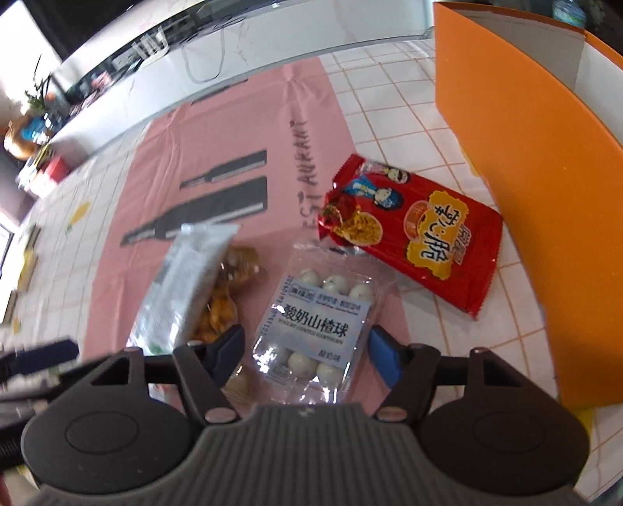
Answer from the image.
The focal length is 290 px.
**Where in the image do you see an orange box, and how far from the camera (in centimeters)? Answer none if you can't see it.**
(x=537, y=218), 13.4 cm

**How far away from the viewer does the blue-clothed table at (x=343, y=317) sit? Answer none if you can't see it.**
none

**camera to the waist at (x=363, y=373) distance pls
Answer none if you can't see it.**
none

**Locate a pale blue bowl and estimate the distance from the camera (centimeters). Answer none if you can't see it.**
none

